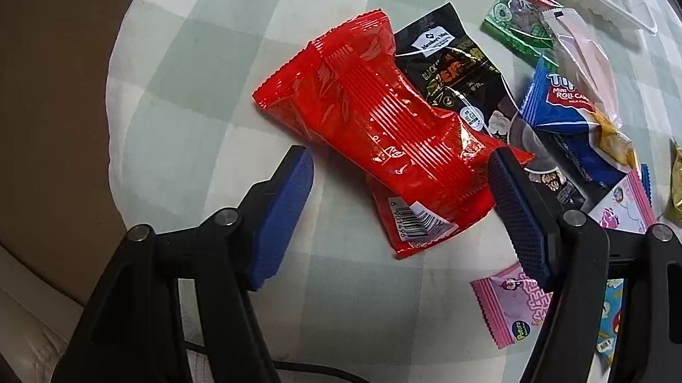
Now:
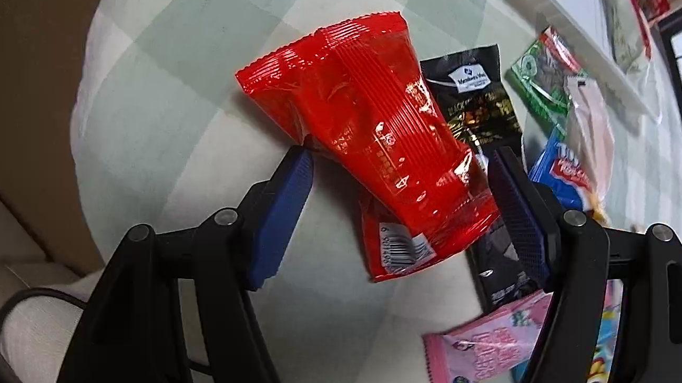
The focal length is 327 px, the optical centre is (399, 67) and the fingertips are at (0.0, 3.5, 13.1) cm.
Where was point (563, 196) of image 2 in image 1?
[564, 121]
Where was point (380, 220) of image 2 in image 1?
[388, 196]
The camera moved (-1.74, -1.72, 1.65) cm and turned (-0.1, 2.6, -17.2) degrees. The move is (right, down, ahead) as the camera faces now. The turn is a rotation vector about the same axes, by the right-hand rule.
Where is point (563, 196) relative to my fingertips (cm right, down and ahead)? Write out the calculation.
Match in image 1: (564, 121)
Lens distortion: too large to triangulate
Depth by eye: about 15.6 cm
Right of the camera: about 9.2 cm
Down from the camera: about 7.2 cm
Offset = (right, down, depth) - fingertips = (9.2, 7.2, 15.6) - (0.0, 3.5, 13.1) = (9.2, 3.7, 2.5) cm
Between the fingers? no
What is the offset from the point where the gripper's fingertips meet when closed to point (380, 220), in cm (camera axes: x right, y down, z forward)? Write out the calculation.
Match in image 1: (388, 196)
Lens distortion: too large to triangulate
Depth by eye: about 12.5 cm
Right of the camera: about -0.8 cm
Down from the camera: about 6.4 cm
Offset = (right, down, depth) - fingertips = (-0.8, 6.4, 12.5) - (0.0, 3.5, 13.1) = (-0.8, 2.9, -0.6) cm
Between the fingers? no
